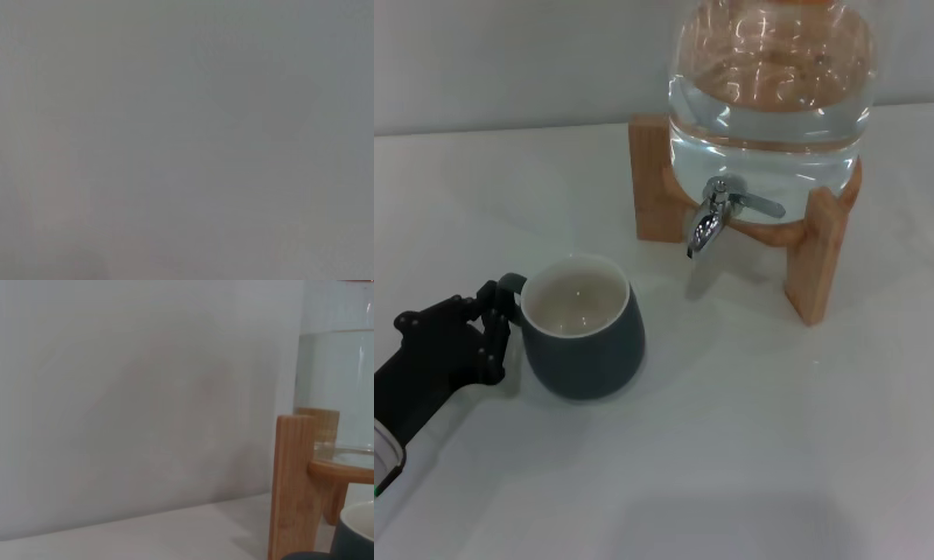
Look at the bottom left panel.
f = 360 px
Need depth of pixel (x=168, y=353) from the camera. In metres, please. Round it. 0.43 metres
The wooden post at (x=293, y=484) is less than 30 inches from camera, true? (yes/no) yes
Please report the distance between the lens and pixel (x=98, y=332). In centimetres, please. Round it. 38 centimetres
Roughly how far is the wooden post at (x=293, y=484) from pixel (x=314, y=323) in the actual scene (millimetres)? 155 millimetres
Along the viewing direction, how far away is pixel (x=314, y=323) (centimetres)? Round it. 34 centimetres
